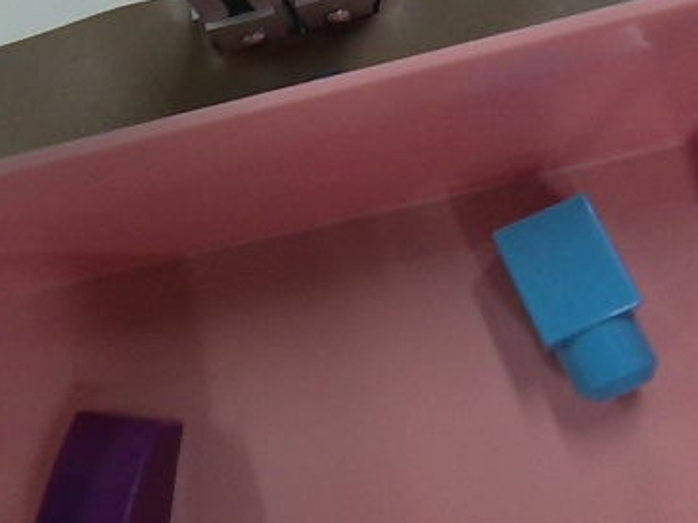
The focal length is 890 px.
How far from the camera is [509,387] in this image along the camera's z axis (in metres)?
0.29

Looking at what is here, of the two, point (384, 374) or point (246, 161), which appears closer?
point (246, 161)

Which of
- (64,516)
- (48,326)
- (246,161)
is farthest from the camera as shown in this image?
(48,326)

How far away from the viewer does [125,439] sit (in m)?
0.29

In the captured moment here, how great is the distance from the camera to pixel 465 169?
288mm

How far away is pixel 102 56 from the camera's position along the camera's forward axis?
343 mm

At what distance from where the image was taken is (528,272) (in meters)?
0.27

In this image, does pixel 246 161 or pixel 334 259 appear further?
pixel 334 259

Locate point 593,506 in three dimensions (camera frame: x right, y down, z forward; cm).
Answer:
(7.6, 7.6, 28.4)

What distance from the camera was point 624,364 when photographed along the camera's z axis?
26.2 centimetres

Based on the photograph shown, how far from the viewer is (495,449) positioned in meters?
0.29

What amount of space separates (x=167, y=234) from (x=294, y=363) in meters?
0.06

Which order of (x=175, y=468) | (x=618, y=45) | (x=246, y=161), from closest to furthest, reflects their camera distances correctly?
(x=618, y=45), (x=246, y=161), (x=175, y=468)

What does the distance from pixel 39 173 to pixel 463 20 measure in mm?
163

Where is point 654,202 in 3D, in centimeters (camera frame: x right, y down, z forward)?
(10.2, -2.0, 29.5)

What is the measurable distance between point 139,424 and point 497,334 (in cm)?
12.2

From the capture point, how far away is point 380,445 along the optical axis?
0.981 feet

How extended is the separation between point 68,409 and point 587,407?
0.18m

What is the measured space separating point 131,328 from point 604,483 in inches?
6.67

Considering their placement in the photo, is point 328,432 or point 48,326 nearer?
point 328,432

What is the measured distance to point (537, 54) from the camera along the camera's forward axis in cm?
21.6

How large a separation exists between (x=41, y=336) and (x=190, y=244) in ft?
0.22

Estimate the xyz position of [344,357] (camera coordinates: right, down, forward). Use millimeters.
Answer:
(-2, 33, 306)
